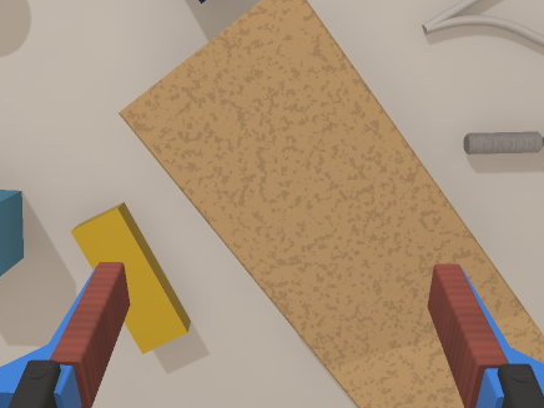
How far is the box near 328,215 to the block near 144,276 (millimetres)? Answer in JSON. Answer: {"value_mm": 118}
How far from the camera would you say the spot at 291,18 is (millimetres)? Answer in JSON. Answer: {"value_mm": 164}
Is the spot at 388,95 less than 100 mm from the camera? Answer in JSON. Answer: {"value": false}
Find the distance between the box near 328,215 and the camera. (in millimetres) Answer in JSON. Answer: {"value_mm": 180}
How far does the camera sit from the block near 144,276 (millimetres)? Answer in JSON. Answer: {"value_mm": 261}
Depth of the spot at 417,278 from the viewer (millimetres)? Answer in JSON. Answer: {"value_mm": 186}
The spot at 181,255 vs the spot at 347,91: is the first one farther from the camera? Answer in JSON. Answer: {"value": true}
